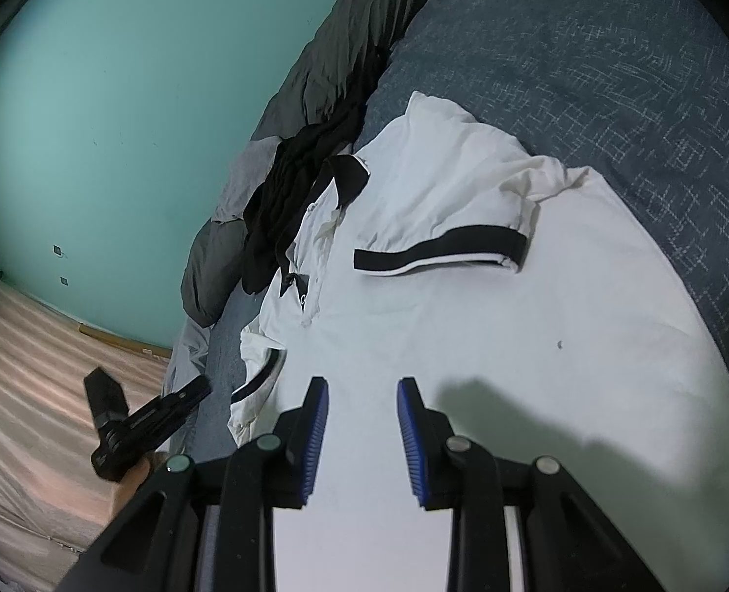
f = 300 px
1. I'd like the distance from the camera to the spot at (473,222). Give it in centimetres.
around 14.9 cm
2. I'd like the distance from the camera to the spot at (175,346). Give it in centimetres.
around 156.1 cm
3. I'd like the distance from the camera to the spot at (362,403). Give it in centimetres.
around 18.2 cm
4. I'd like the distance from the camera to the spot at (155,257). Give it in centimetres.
around 124.4 cm
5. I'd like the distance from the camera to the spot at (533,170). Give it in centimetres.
around 12.2 cm
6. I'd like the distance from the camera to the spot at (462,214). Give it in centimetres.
around 15.9 cm
